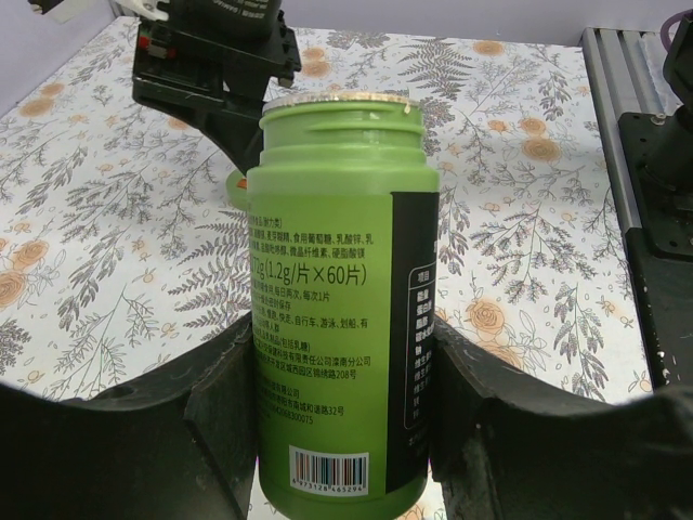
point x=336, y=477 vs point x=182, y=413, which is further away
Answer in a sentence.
Between point x=336, y=477 and point x=182, y=413, the greater distance from the camera belongs to point x=336, y=477.
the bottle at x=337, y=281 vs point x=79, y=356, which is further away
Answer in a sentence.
Between the bottle at x=337, y=281 and point x=79, y=356, the greater distance from the camera belongs to point x=79, y=356.
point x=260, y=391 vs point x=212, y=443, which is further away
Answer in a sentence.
Between point x=260, y=391 and point x=212, y=443, the greater distance from the camera belongs to point x=260, y=391.
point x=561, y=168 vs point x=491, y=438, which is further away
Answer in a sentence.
Between point x=561, y=168 and point x=491, y=438, the greater distance from the camera belongs to point x=561, y=168.
